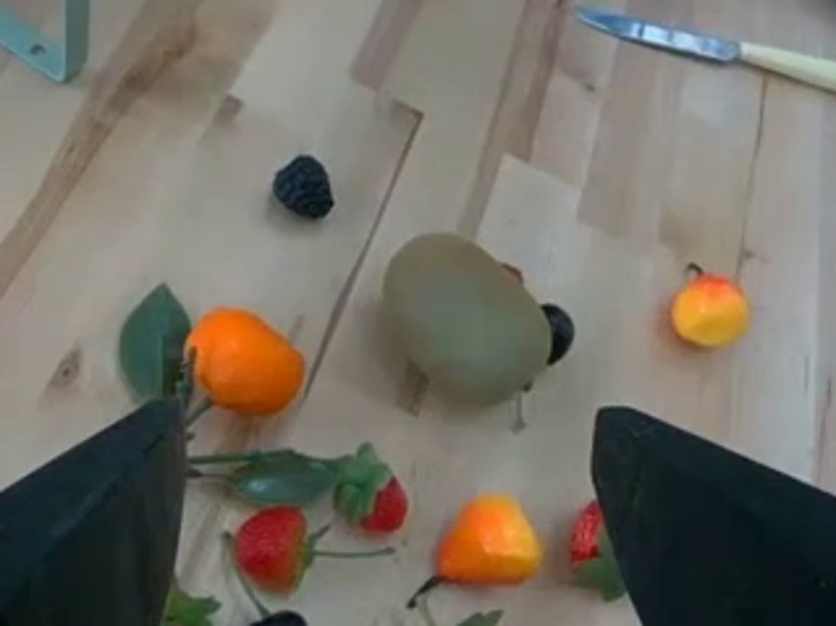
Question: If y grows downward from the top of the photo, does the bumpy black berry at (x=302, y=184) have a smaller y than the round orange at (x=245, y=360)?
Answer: Yes

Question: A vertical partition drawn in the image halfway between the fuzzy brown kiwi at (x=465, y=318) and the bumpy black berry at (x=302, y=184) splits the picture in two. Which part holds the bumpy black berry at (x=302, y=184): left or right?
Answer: Left

